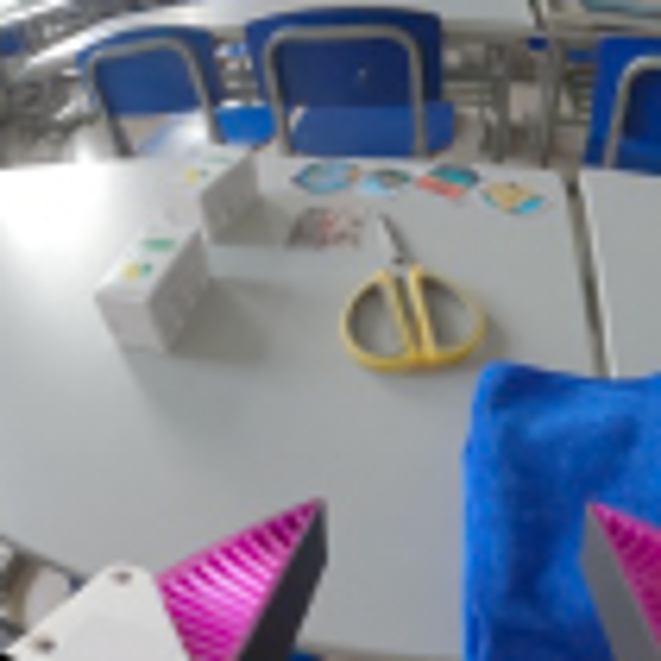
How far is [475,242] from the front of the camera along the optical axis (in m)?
0.377

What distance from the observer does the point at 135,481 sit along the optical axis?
26.8 centimetres

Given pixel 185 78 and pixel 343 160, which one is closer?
pixel 343 160

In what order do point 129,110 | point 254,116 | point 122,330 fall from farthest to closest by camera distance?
point 254,116 → point 129,110 → point 122,330

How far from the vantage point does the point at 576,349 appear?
293 mm

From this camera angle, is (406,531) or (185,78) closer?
(406,531)

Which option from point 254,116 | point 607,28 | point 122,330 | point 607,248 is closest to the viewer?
point 122,330

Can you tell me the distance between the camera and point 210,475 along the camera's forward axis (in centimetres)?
26.7

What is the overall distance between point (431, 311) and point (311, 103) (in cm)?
86.1

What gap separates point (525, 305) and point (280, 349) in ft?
0.498

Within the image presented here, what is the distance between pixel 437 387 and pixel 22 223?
450mm

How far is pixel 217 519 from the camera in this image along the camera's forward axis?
24.9 cm

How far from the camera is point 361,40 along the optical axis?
0.888 meters

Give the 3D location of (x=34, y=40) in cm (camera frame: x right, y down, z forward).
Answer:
(-197.5, -168.7, 267.3)

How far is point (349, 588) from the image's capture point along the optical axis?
217 millimetres

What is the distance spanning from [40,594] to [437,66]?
1.361 metres

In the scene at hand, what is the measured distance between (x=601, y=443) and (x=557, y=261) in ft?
0.532

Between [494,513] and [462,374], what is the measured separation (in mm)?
101

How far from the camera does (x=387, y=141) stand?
1.107m

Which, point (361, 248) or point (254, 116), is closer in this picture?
point (361, 248)

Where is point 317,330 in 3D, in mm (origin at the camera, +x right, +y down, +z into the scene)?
(-8, 0, 331)

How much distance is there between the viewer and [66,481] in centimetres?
27.1

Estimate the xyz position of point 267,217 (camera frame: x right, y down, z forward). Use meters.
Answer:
(-0.052, -0.088, 0.431)
